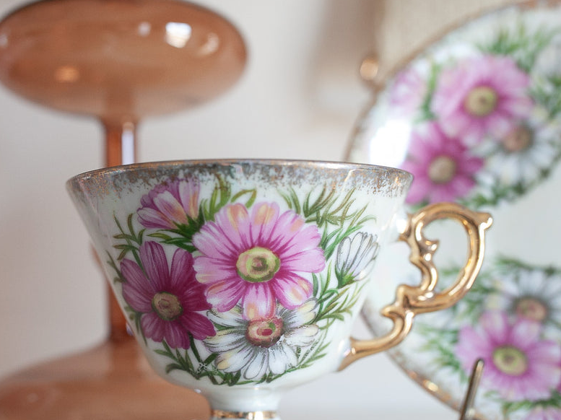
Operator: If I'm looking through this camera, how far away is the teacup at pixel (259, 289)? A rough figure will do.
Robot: 0.30 metres.
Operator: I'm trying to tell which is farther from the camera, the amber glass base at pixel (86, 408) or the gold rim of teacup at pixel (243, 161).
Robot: The amber glass base.
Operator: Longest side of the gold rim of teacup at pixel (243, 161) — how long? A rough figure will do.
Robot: 0.09 metres.
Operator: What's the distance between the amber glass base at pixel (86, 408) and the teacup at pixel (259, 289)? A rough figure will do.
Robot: 0.09 metres.
